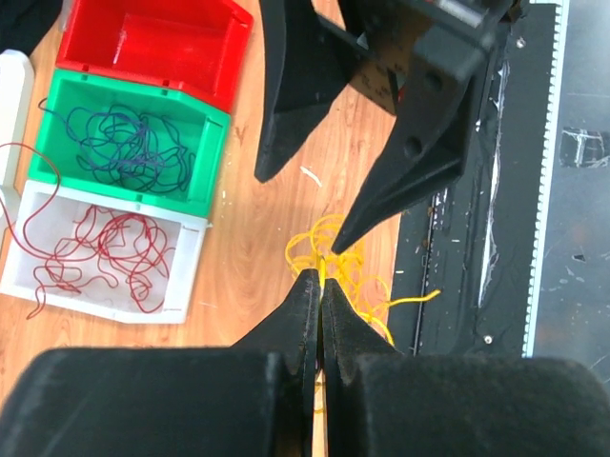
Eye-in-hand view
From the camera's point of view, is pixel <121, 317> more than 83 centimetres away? nope
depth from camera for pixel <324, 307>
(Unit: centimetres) 11.1
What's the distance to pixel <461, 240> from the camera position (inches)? 18.6
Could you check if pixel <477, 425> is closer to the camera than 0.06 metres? yep
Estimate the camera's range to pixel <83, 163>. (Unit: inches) 19.0
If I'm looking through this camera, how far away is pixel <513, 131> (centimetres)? 47.2
